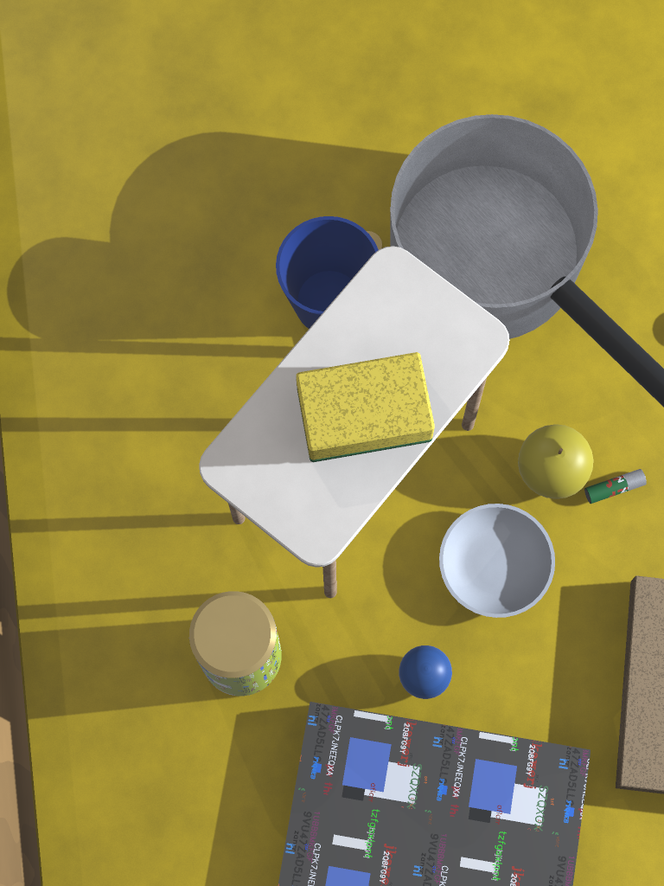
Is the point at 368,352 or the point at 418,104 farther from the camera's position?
the point at 418,104

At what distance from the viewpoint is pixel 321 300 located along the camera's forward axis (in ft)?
4.957

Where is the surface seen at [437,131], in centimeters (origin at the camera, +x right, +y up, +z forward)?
(8.8, 25.8, 145.2)

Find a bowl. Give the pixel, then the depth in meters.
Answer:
[497,560], 1.451 meters

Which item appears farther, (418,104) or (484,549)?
(418,104)

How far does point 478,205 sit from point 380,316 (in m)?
0.283

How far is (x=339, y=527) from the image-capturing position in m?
1.250

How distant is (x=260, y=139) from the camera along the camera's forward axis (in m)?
1.555

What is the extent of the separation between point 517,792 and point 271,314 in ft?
1.491

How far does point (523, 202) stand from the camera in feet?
5.030

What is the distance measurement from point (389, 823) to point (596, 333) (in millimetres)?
421

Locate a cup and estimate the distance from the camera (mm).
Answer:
(321,263), 1504 mm

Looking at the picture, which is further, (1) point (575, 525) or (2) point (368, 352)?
(1) point (575, 525)

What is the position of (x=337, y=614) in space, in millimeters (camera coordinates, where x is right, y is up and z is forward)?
(5, -142, 1444)

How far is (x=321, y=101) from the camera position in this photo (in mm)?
1564

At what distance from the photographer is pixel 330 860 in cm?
136.9

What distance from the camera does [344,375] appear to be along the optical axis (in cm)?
124.2

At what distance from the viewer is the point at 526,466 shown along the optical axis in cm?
143.2

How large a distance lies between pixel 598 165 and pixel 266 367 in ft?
1.134
